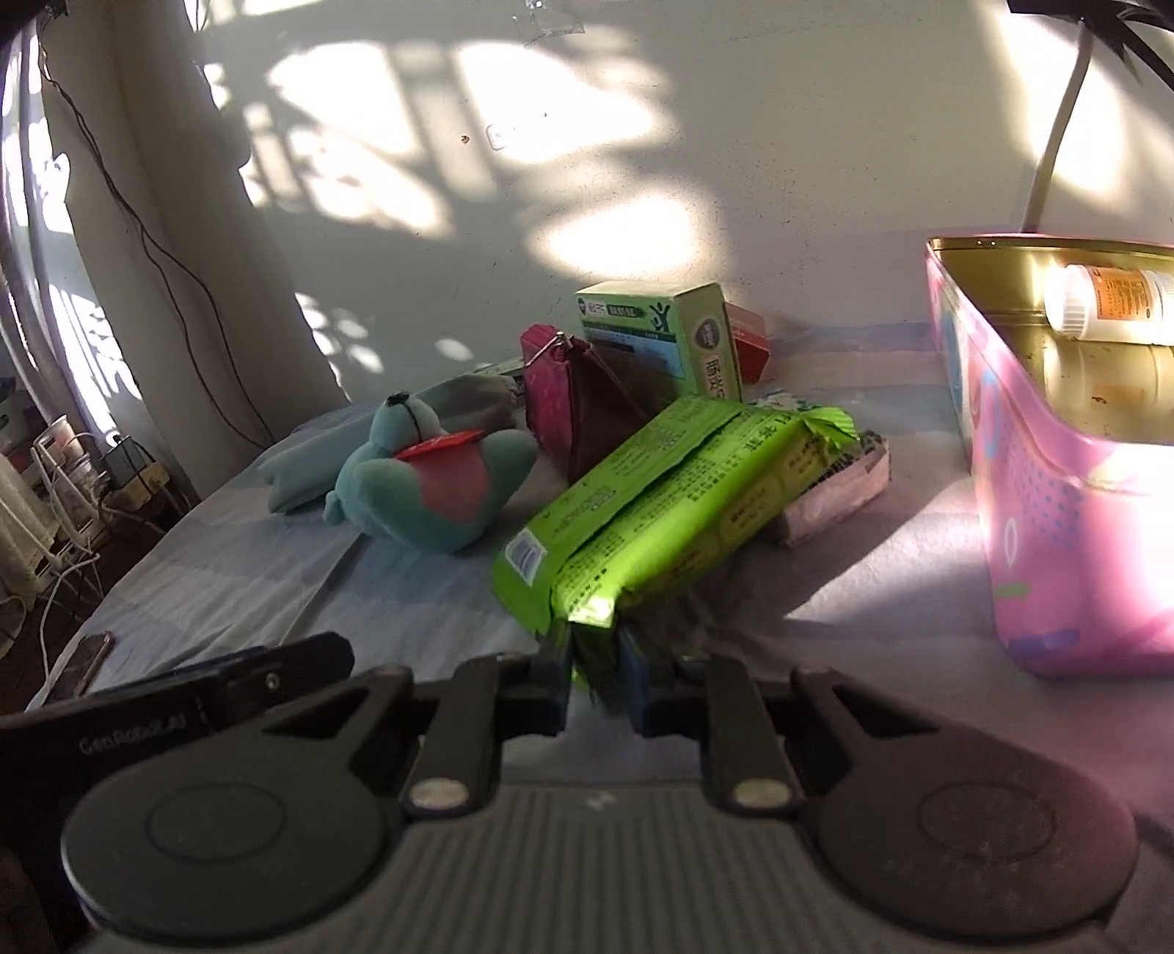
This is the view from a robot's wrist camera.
### Measuring how far the teal plush toy is from the green packet seen at column 706, row 472, with the tape's end hooked on the teal plush toy, which way does the tape run across the photo: right or left?
Right.

### In a camera frame with z pointing forward, is the z-offset from the green packet seen at column 706, row 472 to the teal plush toy positive or negative?
Positive.

### Moving the center of a region of interest from the green packet seen at column 706, row 472 over to the teal plush toy, is the horizontal move to the left or right?
Left.

